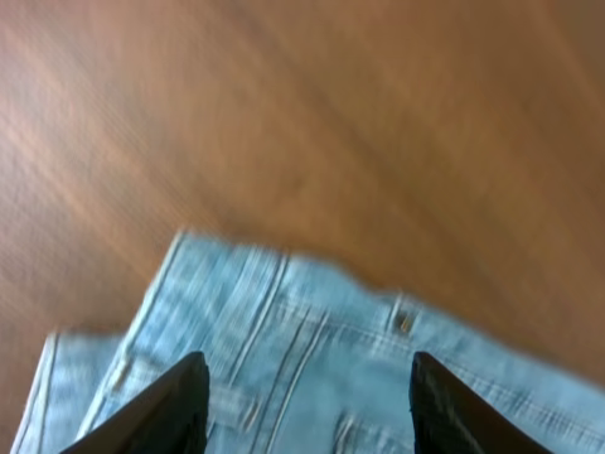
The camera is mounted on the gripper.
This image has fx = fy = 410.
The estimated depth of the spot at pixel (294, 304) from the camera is 21cm.
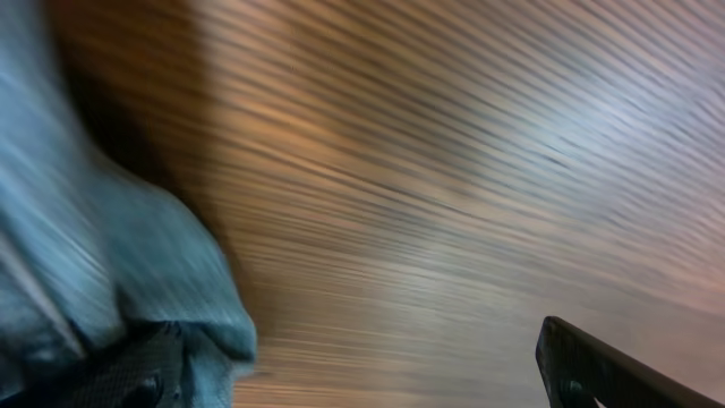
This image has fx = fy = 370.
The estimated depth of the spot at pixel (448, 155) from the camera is 10cm.
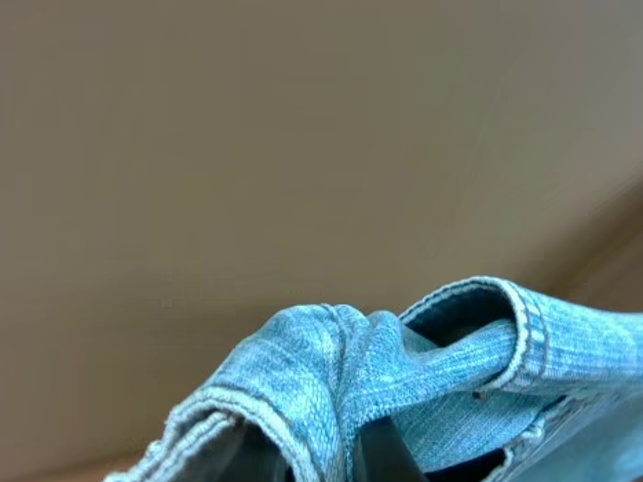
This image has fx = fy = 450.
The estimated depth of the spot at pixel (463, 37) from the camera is 34cm.
